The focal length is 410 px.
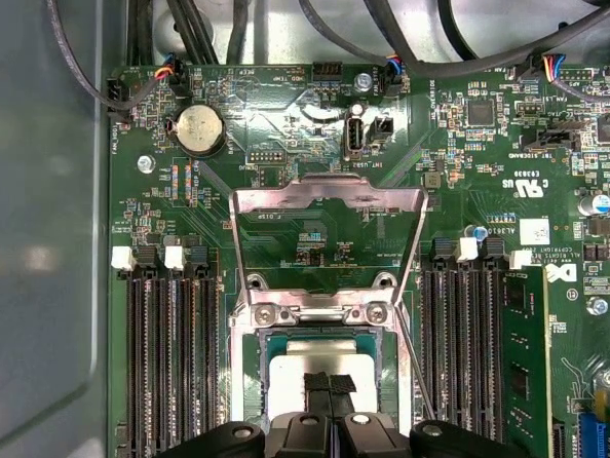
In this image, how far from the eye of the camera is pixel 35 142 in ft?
0.428

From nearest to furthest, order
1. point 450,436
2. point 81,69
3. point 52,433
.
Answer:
point 450,436, point 52,433, point 81,69

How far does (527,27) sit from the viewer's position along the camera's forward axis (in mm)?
196

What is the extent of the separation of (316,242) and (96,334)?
9.8cm

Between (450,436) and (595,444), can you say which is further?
(595,444)

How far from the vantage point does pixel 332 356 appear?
0.162 m

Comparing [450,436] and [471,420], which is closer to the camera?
[450,436]

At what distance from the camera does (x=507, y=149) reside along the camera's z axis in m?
0.179

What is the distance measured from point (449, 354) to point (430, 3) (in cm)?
16.4

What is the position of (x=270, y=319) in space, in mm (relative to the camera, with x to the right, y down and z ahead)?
(-14, 37, 166)

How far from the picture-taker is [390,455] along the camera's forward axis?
0.091 m

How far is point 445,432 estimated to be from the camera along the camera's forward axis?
105 millimetres

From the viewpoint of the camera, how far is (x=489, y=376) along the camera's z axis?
17.0 cm

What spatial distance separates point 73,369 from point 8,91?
97 millimetres

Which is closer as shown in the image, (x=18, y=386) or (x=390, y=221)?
(x=18, y=386)

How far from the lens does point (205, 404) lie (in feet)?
0.553

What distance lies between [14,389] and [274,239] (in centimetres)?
10.2

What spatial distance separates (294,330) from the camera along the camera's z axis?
0.168m

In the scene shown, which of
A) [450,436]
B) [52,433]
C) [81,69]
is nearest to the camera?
[450,436]

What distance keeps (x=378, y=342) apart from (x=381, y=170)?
2.87 inches

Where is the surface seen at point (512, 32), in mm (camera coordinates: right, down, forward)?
(101, -95, 196)

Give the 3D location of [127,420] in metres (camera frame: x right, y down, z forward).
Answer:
(-0.074, 0.080, 0.167)

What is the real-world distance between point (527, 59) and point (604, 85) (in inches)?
1.59
